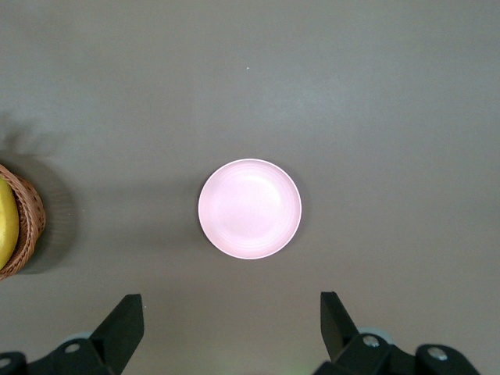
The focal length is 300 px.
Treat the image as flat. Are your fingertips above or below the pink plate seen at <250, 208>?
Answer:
Below
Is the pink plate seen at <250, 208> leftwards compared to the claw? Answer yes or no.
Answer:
No
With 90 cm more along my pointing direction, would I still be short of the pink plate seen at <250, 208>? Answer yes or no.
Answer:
No
